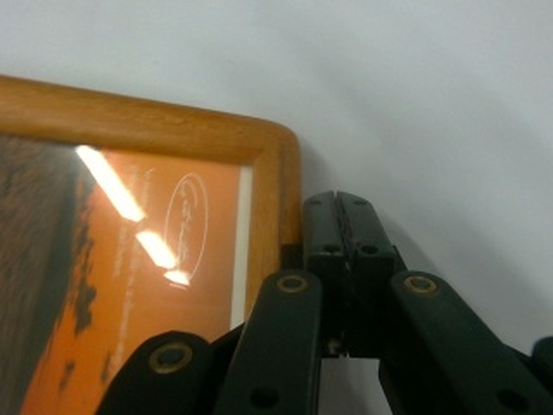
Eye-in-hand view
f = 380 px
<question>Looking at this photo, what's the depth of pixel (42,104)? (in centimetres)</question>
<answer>The depth is 10.0 cm.</answer>
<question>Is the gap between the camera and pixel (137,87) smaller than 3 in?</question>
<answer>no</answer>
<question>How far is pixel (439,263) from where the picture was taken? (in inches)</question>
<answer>It's 4.6 in away.</answer>
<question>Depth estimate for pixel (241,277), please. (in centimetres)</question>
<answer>9.8 cm from the camera.</answer>
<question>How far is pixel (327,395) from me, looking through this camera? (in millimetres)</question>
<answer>I'd say 103 mm.</answer>
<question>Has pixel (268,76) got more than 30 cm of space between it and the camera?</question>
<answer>no</answer>
